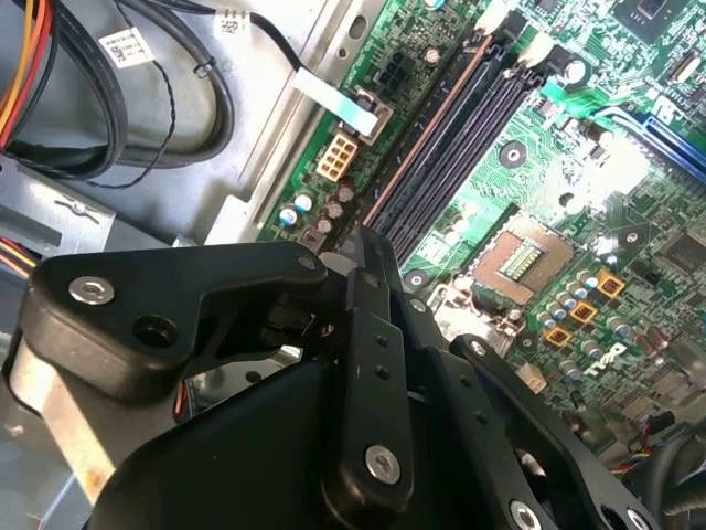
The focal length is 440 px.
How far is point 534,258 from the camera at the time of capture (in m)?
0.22

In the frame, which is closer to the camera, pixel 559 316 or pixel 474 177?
pixel 474 177

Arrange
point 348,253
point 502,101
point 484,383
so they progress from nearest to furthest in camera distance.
point 484,383 < point 348,253 < point 502,101

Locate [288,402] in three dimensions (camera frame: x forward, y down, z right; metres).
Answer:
(0.075, 0.024, -0.011)

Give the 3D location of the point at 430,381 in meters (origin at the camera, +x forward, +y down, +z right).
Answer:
(0.093, 0.025, 0.017)

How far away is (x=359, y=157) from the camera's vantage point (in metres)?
0.19

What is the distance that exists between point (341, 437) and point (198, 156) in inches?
6.81

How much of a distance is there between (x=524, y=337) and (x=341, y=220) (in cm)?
12.3

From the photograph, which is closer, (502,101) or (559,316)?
(502,101)

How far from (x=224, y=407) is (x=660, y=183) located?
21.5 cm

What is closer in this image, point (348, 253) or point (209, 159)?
point (348, 253)

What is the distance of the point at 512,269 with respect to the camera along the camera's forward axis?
0.22 meters

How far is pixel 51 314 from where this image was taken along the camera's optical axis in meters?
0.06

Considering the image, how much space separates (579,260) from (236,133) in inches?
7.05

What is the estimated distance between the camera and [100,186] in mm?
215

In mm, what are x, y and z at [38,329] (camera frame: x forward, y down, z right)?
(64, 10, -46)

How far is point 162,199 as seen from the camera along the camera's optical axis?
221mm

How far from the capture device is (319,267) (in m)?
0.11

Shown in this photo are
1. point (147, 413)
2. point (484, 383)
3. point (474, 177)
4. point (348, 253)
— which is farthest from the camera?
point (474, 177)

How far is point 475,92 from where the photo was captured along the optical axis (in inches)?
6.94

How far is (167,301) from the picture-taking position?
2.94 inches

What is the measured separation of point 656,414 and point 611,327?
6.7 cm

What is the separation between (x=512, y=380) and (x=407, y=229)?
0.11 m
